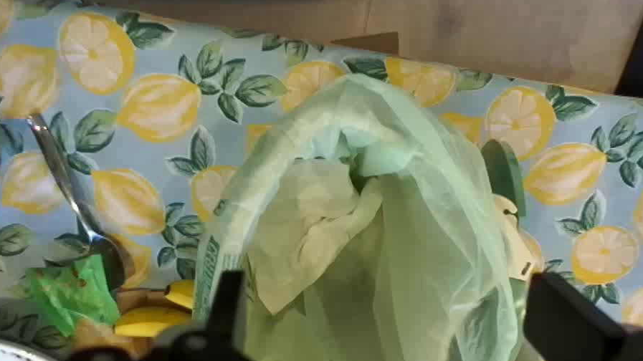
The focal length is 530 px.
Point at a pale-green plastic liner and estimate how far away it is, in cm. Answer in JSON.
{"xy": [446, 285], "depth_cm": 39.0}
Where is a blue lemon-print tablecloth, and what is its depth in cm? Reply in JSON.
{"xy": [629, 267], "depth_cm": 62.5}
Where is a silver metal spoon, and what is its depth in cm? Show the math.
Pixel: (63, 172)
Endpoints: (33, 114), (123, 281)
Span in the image = √((123 - 33)² + (281 - 114)²) = 190 px
Actual span ≈ 20.2 cm
Distance = focal length × actual span / span in the image = 530 × 20.2 / 190 = 56.3 cm
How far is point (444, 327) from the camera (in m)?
0.392
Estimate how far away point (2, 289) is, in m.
0.614
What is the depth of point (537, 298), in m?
0.154
